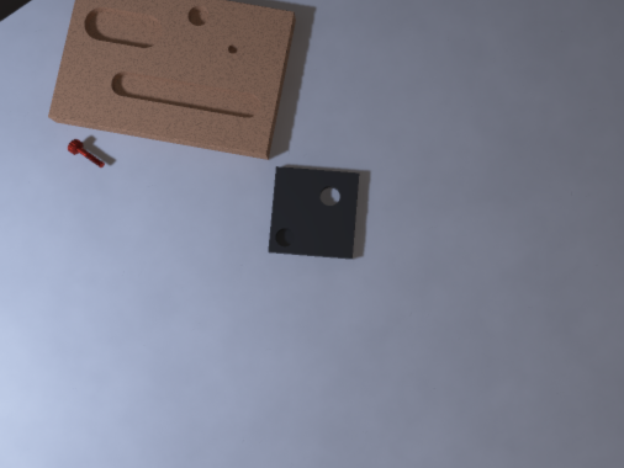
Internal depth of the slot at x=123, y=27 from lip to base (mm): 8 mm
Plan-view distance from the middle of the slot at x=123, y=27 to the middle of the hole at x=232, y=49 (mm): 106 mm
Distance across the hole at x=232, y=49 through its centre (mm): 9 mm
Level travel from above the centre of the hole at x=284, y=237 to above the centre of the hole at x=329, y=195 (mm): 57 mm
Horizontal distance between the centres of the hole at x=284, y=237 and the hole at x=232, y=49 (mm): 185 mm
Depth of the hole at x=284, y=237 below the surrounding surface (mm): 6 mm
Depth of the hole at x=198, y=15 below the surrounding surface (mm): 8 mm
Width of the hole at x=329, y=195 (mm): 19 mm
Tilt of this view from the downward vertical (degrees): 9°
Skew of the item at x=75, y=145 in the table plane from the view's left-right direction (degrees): 35°
